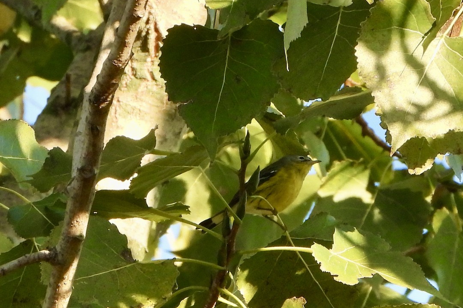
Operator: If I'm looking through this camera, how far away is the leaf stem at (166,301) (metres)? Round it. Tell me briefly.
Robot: The camera is 0.75 m from the leaf stem at (166,301).
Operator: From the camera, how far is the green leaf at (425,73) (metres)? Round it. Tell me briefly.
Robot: The depth is 0.66 m.
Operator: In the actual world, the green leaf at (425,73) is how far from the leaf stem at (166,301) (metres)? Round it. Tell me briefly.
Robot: Roughly 0.29 m in a straight line.
